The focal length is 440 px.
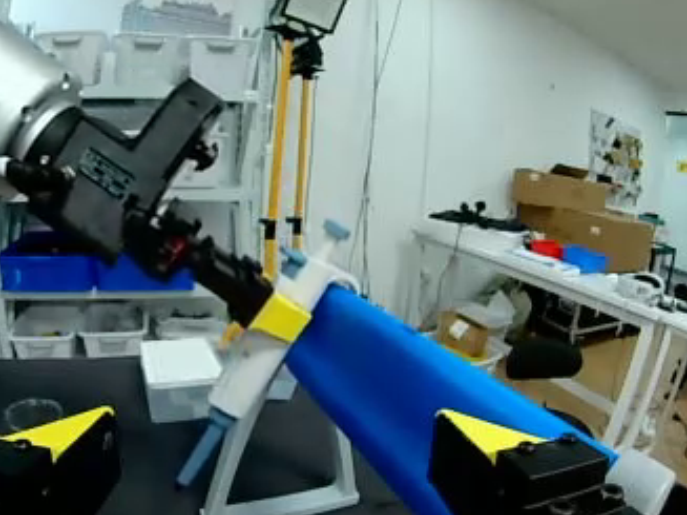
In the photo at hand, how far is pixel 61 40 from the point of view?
1.320 m

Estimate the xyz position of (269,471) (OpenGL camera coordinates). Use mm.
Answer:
(-78, -247, -464)

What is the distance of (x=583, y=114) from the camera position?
11.669 ft

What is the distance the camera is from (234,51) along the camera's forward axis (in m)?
1.659

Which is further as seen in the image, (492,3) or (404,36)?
(492,3)

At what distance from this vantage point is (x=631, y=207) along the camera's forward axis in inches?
164.63

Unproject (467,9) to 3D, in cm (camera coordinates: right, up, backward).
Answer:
(95.8, 177.6, -277.9)

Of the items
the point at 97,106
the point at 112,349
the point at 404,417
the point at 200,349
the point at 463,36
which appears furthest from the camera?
the point at 463,36

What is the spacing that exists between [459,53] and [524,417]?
314.6 centimetres

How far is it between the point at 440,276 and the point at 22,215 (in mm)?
2590

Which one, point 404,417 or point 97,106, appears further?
point 97,106

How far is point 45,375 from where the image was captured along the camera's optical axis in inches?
22.30

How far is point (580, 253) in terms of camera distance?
1.847 meters

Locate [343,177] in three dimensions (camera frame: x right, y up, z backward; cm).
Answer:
(0.5, 47.0, -259.3)

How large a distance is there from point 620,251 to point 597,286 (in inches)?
60.19

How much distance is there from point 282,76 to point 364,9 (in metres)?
1.211

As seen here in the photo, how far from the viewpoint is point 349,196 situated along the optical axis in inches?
103.73

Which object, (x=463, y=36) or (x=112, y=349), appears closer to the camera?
(x=112, y=349)

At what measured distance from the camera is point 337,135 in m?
2.519

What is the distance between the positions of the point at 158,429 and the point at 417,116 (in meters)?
2.625

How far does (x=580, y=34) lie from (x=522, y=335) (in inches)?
111.73

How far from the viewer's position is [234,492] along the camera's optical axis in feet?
1.382

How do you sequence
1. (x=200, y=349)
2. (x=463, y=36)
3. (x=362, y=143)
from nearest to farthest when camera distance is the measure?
(x=200, y=349) → (x=362, y=143) → (x=463, y=36)
